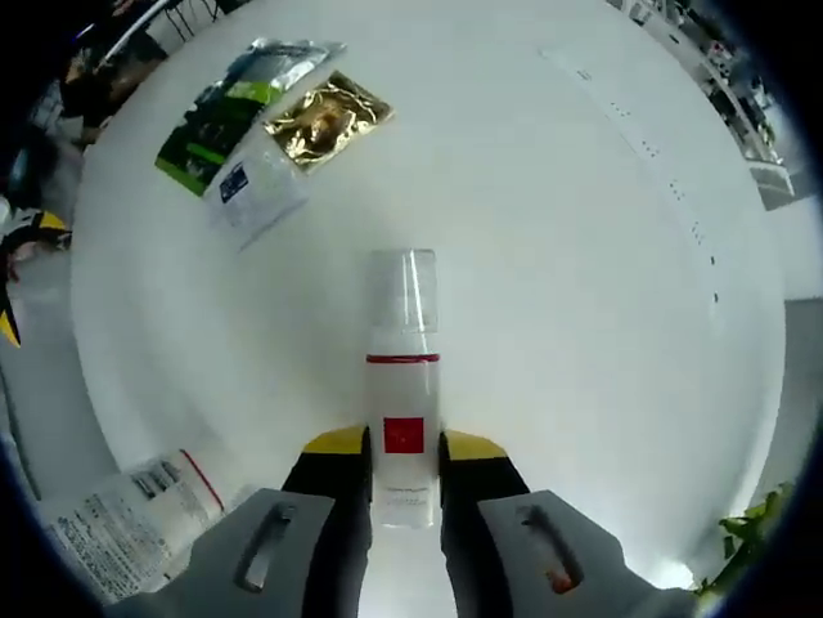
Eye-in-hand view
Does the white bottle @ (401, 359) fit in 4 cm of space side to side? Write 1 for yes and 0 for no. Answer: 1
